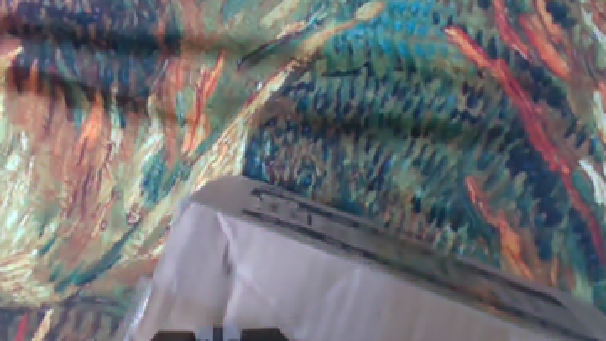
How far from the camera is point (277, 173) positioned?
42.1cm

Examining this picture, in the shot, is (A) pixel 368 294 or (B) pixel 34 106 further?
(B) pixel 34 106

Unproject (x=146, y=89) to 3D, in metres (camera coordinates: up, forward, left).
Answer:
(0.045, 0.416, 0.087)

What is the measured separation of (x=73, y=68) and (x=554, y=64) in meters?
0.262

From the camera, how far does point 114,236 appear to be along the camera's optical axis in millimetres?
424

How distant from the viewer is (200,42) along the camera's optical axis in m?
0.412

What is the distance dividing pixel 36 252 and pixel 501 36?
0.932ft

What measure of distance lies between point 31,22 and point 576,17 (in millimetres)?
296

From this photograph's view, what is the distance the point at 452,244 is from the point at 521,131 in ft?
0.231

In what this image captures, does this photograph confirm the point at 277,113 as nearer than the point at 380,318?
No

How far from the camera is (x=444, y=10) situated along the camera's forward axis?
413 mm

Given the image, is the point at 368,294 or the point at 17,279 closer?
the point at 368,294

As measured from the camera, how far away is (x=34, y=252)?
1.396 feet

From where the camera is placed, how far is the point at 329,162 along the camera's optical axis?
420mm

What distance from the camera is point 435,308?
0.254 m

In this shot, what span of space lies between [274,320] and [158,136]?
0.646ft

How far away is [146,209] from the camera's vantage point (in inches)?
16.65

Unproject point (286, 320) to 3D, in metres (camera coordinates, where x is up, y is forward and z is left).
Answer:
(-0.048, 0.249, 0.006)

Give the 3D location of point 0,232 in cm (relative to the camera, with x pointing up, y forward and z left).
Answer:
(-3.6, 42.4, 17.3)

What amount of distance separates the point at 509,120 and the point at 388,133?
0.209 feet

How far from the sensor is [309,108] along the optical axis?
16.40 inches
